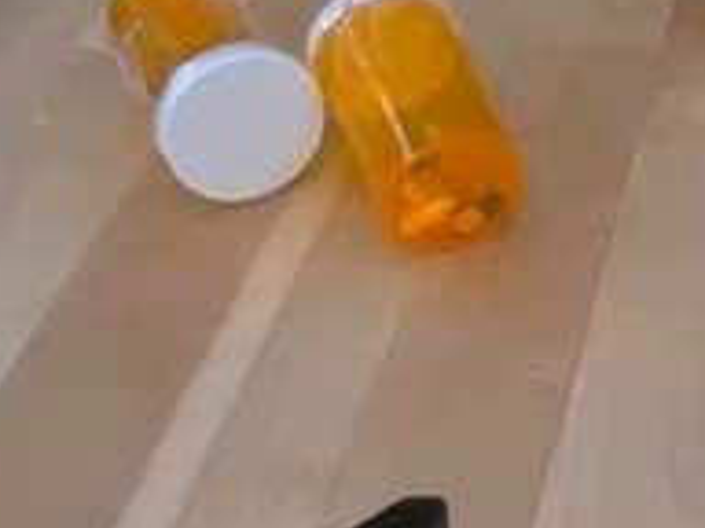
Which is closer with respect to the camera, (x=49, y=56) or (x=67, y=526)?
(x=67, y=526)

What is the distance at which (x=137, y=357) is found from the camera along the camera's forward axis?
0.32 metres

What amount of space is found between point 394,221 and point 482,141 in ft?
0.10

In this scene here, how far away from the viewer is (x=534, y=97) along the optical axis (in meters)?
0.37

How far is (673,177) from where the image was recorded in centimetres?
33.5

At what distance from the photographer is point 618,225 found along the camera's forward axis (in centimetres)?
32.5

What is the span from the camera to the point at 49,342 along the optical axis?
1.076ft

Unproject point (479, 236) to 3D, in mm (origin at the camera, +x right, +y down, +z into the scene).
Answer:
(36, -8, 331)

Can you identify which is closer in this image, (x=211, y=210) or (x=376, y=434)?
(x=376, y=434)

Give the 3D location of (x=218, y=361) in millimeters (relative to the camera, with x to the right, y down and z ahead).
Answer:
(-32, 25, 315)

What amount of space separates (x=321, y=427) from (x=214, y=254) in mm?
70

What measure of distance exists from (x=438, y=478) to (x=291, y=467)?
0.116 ft

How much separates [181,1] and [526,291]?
12.9cm

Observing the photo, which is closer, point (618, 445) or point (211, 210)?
point (618, 445)

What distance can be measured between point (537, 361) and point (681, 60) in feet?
0.42

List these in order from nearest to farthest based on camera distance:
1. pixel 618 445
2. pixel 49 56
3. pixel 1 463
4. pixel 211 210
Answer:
1. pixel 618 445
2. pixel 1 463
3. pixel 211 210
4. pixel 49 56

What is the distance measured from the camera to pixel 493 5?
0.40 m

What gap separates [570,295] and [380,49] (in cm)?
8.4

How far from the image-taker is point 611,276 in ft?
1.02

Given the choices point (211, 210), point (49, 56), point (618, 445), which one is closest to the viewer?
point (618, 445)

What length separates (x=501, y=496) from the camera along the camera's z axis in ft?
0.89

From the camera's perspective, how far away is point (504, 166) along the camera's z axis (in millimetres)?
322

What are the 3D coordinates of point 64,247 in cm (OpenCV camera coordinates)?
(-7.7, -0.4, 35.2)
